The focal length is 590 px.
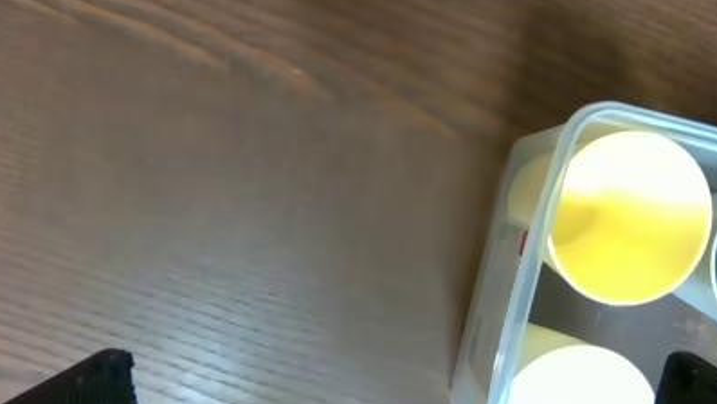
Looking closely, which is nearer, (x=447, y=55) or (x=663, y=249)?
(x=663, y=249)

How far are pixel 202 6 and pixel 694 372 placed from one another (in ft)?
0.972

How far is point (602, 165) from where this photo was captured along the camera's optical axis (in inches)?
10.08

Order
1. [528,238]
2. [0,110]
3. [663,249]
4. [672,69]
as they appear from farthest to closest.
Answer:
1. [672,69]
2. [0,110]
3. [663,249]
4. [528,238]

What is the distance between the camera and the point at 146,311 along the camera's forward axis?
0.323 metres

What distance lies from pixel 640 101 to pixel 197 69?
0.255m

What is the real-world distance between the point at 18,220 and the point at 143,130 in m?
0.079

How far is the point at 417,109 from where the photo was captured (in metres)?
0.327

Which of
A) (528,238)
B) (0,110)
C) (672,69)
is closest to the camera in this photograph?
(528,238)

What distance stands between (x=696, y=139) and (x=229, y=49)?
23.5 cm

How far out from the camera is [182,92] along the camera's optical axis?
12.45 inches

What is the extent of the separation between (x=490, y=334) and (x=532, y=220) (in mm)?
61

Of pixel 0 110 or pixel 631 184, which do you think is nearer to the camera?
pixel 631 184

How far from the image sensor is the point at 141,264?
321 millimetres

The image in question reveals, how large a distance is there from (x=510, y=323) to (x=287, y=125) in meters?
0.161

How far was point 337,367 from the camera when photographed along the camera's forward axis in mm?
333

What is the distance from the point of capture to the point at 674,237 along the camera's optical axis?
0.873 ft

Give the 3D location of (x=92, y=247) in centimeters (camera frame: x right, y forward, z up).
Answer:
(-14.0, 31.8, -2.4)

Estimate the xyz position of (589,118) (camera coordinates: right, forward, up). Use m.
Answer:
(0.099, 0.244, 0.036)

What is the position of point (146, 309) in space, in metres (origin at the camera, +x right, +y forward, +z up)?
(-0.113, 0.323, -0.057)

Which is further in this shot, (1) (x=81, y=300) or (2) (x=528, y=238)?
(1) (x=81, y=300)

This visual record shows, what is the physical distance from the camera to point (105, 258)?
31.9 cm

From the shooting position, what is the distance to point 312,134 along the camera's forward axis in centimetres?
32.3
